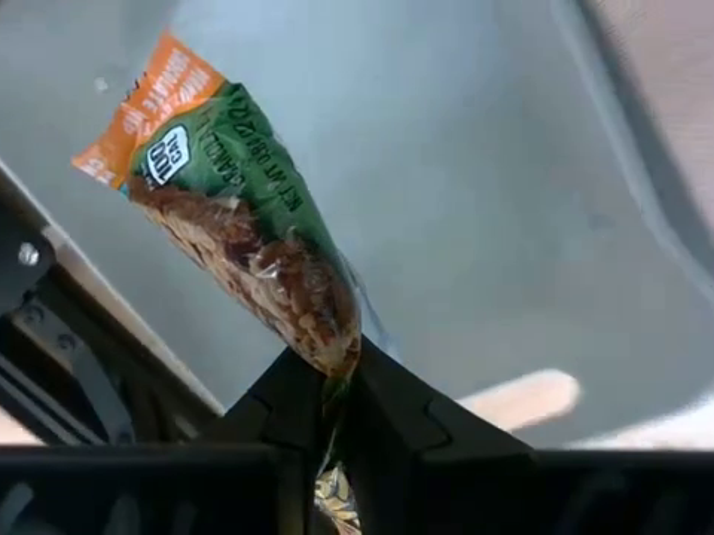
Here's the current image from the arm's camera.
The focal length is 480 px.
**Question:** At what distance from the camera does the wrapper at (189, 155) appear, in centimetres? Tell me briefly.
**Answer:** The wrapper at (189, 155) is at a depth of 9.2 cm.

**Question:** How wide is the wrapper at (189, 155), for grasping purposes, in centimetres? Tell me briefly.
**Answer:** Side to side, the width of the wrapper at (189, 155) is about 2.7 cm.

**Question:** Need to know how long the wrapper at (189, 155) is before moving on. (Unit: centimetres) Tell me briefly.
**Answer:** Measured end to end, the wrapper at (189, 155) is approximately 5.9 cm.

